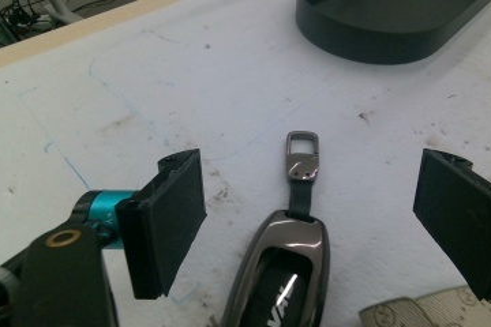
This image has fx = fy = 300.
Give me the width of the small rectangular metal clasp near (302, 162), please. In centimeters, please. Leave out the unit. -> 2.0
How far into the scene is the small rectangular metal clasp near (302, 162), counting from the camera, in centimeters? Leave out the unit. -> 18.4
